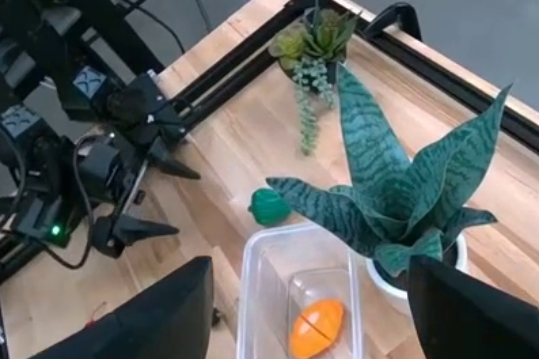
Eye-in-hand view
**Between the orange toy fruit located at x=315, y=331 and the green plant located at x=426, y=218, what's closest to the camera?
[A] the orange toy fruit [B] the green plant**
[B]

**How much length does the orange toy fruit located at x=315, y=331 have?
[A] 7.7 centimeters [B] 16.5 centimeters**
[A]

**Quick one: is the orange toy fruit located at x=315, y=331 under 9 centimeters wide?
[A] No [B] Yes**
[B]

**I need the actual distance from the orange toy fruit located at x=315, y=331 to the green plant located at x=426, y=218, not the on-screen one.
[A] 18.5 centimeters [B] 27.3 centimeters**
[A]

